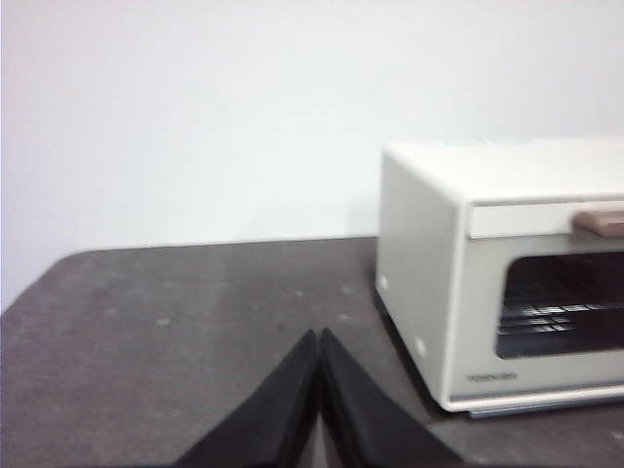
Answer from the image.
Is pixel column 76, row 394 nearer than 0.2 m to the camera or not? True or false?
false

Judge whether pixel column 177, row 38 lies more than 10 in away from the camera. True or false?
true

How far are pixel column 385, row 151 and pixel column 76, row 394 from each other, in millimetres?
about 388 mm

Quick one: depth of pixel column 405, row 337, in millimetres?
about 438 mm

